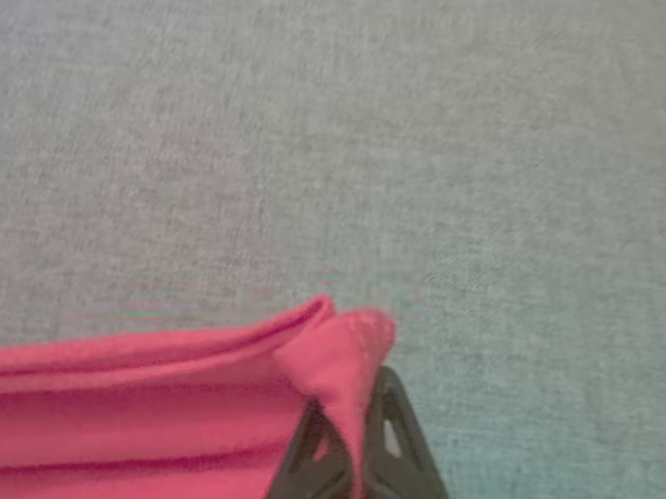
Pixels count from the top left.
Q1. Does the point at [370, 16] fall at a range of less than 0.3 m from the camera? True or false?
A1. true

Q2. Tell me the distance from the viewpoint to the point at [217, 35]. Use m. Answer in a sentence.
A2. Its depth is about 0.190 m.

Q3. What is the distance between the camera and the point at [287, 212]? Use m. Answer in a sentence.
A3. It's about 0.158 m away.

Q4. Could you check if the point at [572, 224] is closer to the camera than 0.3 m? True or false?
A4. true

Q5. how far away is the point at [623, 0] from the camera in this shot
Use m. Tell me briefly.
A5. 0.217 m, roughly.

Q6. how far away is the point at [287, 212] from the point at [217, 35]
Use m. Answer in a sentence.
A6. I get 0.068 m.

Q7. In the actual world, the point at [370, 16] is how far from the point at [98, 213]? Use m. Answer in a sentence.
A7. It's about 0.109 m.

